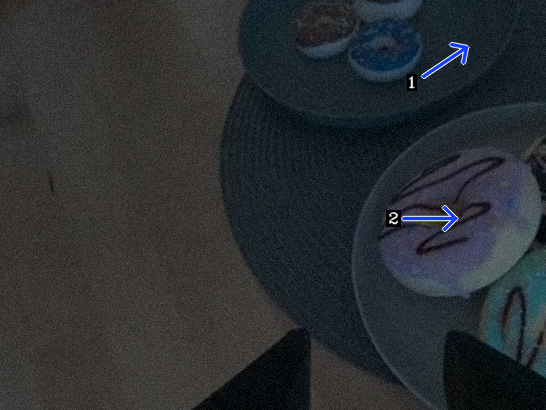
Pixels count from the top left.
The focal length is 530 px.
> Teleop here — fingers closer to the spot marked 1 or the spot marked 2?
the spot marked 2
